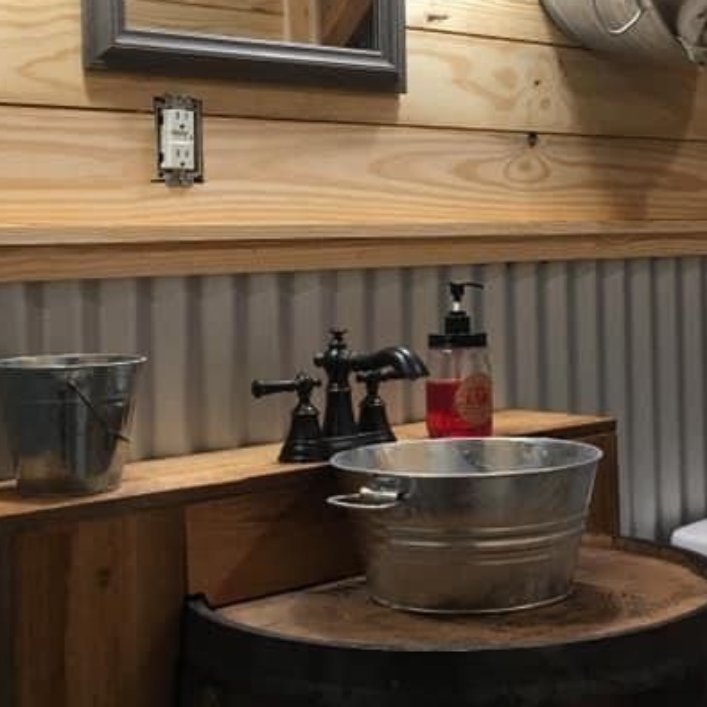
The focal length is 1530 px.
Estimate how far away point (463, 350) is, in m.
1.82
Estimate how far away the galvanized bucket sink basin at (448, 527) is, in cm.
143.3
